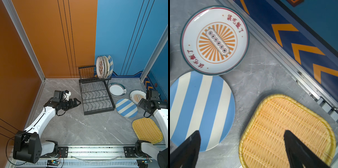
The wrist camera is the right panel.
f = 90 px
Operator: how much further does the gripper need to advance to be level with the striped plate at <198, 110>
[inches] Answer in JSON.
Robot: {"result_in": 5.5}
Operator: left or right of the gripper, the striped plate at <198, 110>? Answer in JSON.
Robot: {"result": "left"}
